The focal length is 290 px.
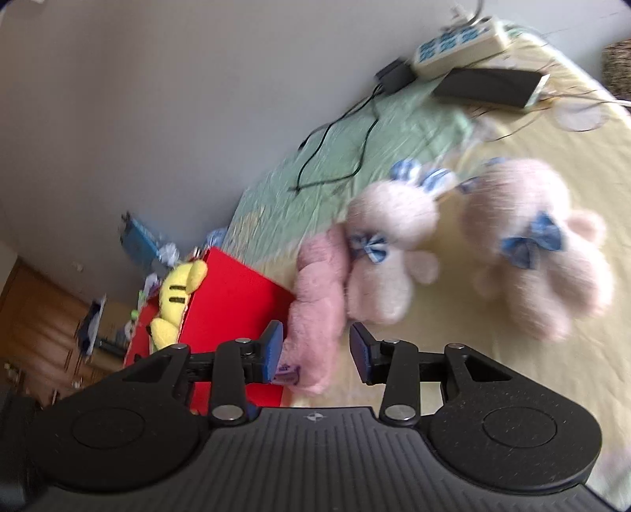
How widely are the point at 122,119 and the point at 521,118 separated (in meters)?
0.86

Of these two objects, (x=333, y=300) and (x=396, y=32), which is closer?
(x=333, y=300)

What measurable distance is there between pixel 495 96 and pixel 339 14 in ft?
1.06

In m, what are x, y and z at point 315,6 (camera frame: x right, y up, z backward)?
(-0.002, 0.439, -0.380)

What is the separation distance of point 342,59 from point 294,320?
0.49 m

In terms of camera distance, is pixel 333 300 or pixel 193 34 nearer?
pixel 333 300

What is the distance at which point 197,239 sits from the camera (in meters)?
1.00

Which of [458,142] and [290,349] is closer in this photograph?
[290,349]

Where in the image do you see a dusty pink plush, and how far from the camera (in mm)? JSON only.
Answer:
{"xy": [320, 299], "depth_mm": 225}

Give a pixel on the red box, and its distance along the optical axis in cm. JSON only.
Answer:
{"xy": [233, 292], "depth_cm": 29.3}

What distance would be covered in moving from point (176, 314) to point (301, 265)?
12.7cm

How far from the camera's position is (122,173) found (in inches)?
30.37

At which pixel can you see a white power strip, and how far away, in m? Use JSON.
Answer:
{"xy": [460, 41], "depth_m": 0.313}

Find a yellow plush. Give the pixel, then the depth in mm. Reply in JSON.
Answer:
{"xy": [180, 292], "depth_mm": 259}

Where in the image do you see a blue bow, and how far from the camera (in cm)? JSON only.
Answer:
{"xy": [523, 252], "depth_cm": 13.9}

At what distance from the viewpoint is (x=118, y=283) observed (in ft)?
4.91

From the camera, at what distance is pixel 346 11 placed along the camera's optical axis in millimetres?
382

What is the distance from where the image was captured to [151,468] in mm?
36

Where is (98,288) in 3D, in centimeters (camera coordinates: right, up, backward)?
(-155.8, -23.3, -167.3)

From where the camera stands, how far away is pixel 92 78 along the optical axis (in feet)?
1.60

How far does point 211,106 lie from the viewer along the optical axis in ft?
1.90

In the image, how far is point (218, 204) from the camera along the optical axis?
0.84m
